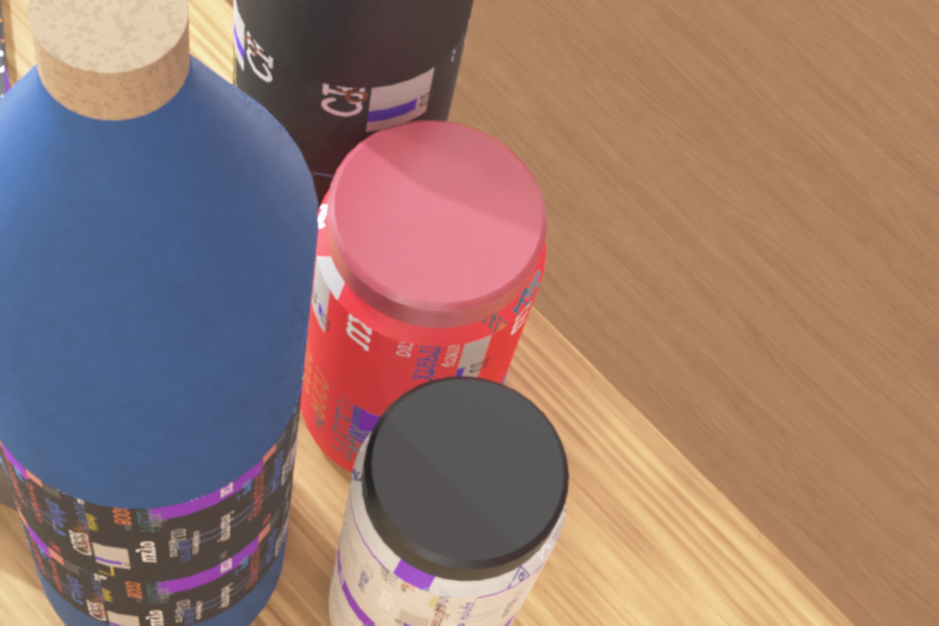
> I wonder if pixel (474, 150) is further away from the camera than the bottle seen at (149, 320). Return a boolean.
True
> Which is closer to the camera if you compare the jar seen at (450, 509) and pixel (624, 77)?
jar seen at (450, 509)
> In terms of distance to the camera, which is greater: pixel (4, 500) or pixel (47, 529)?
pixel (4, 500)
> From this vantage point, how far off is pixel (217, 306)? [inches] Leave out the unit.
14.1
> Checking: how far is pixel (695, 312) from pixel (4, 500)? [inches] Leave out the unit.
48.0
